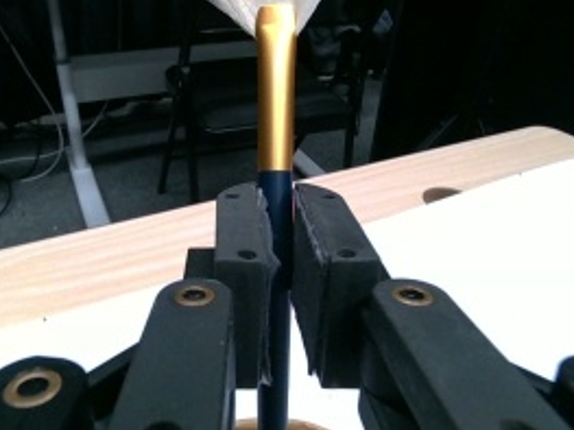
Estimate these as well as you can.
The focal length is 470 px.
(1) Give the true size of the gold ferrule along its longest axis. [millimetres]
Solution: 33 mm
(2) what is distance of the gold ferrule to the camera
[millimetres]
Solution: 96 mm
